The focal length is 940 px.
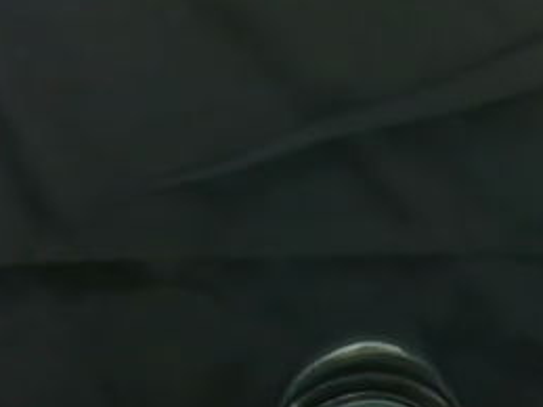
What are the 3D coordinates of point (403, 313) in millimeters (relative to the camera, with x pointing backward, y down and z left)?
(-377, 44, -53)

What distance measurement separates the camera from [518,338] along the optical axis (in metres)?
0.37

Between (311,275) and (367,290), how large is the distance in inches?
0.93

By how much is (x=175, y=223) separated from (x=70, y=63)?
7.6 centimetres

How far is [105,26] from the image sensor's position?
39.2cm

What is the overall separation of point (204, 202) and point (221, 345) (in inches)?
2.26

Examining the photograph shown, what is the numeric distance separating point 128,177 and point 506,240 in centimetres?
15.4

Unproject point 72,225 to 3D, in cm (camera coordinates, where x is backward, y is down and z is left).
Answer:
(-39.0, 0.9, 7.8)

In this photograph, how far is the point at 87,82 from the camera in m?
0.39

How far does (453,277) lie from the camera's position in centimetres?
37.6

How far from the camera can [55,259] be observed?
39.0 centimetres

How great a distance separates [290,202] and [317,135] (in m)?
0.03

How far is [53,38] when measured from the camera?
39.3 centimetres

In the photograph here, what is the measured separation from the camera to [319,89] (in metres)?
0.38

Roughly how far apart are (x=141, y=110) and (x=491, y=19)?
14.6 centimetres

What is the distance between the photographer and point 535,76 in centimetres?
37.5

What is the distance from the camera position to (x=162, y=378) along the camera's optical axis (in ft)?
1.26

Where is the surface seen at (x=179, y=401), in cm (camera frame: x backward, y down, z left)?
(-38.3, 7.9, 3.6)
